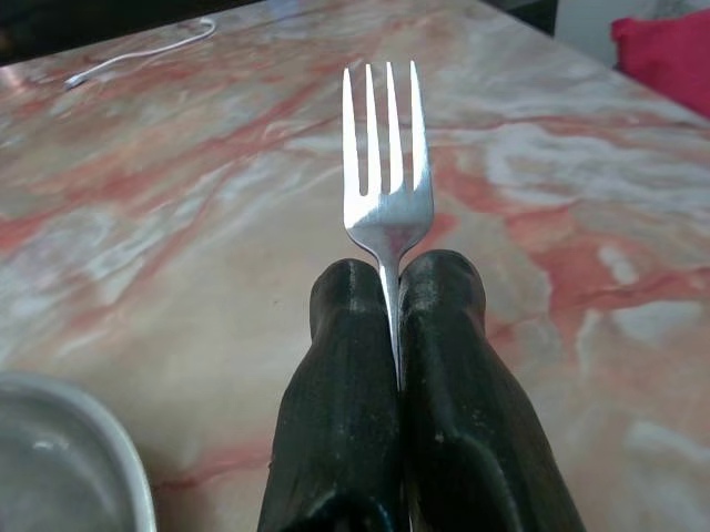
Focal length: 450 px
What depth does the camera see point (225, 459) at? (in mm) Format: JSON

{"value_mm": 161}

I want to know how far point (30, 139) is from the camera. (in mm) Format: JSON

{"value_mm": 443}

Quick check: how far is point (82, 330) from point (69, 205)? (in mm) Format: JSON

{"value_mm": 146}

